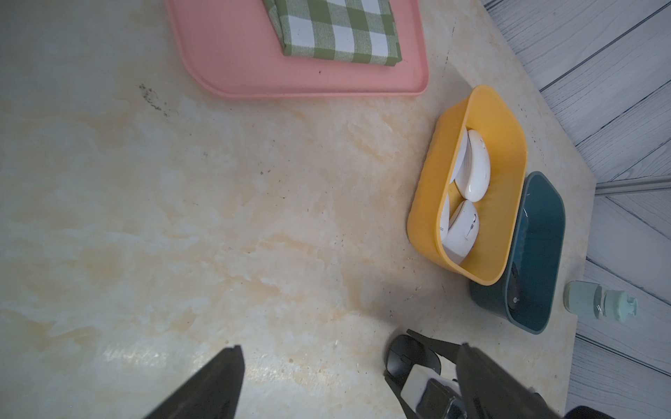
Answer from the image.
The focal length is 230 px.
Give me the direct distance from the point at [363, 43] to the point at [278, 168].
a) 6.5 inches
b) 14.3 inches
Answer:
a)
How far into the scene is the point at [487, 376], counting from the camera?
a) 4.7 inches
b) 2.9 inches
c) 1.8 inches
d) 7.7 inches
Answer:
b)
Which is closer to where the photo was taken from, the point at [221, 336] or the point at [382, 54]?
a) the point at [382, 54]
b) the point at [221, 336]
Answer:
b)
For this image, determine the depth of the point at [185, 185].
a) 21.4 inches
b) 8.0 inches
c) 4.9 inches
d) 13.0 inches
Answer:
b)
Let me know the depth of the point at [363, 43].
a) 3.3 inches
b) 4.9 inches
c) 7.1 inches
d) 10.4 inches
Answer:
d)
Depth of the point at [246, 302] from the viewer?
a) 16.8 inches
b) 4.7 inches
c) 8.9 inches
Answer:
c)
